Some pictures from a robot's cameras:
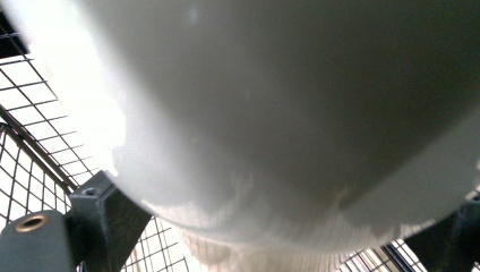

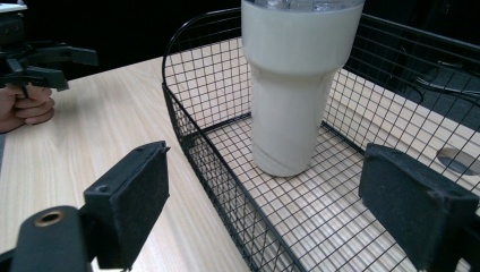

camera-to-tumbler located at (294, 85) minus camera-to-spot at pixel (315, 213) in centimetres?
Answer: -5.9
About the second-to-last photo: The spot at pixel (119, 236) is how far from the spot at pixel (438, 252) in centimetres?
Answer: 8.8
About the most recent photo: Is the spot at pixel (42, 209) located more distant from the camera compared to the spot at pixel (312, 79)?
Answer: Yes
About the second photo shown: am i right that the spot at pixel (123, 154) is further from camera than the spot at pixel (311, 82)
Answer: Yes
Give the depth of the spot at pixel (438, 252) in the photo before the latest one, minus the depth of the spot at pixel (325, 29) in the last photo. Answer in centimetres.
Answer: -11.0
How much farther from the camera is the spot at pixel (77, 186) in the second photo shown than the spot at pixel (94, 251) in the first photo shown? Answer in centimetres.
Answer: 24.1
